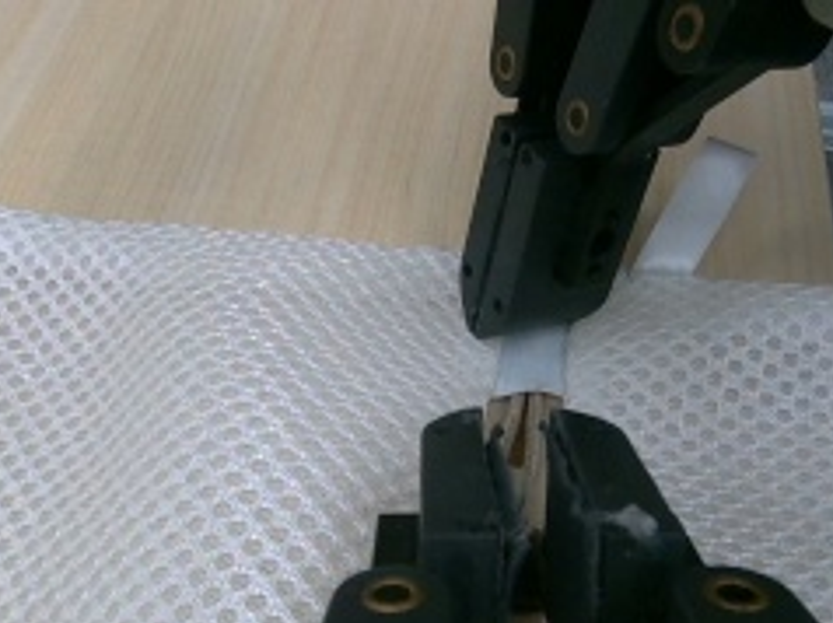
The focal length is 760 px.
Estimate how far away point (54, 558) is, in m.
0.12
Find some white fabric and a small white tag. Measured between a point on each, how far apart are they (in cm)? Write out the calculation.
White fabric: at (71, 421), depth ≈ 13.7 cm
Small white tag: at (708, 187), depth ≈ 14.7 cm
Offset in the image plane ≈ 12.7 cm
Depth offset = 14.7 − 13.7 = 1.0 cm
Distance = √(offset in the image plane² + depth offset²) = √(12.7² + 1.0²) = 12.7 cm
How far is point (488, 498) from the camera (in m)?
0.08
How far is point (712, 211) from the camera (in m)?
0.15
